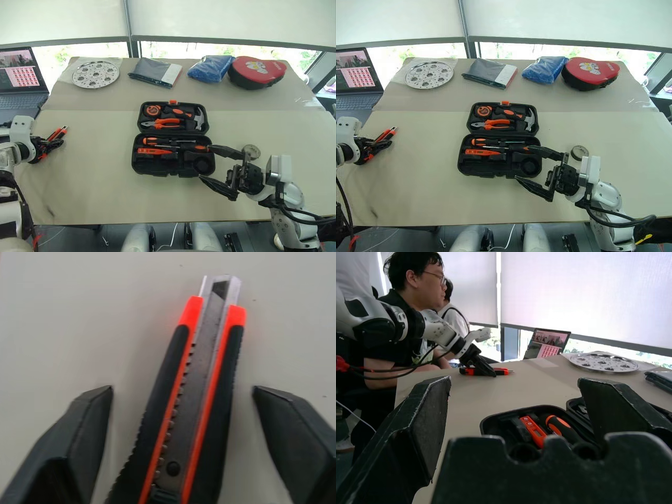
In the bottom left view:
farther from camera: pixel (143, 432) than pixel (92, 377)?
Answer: no
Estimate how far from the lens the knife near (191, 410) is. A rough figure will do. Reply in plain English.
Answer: It's 87 mm away.
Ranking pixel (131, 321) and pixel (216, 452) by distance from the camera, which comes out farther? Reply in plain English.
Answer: Pixel (131, 321) is farther.
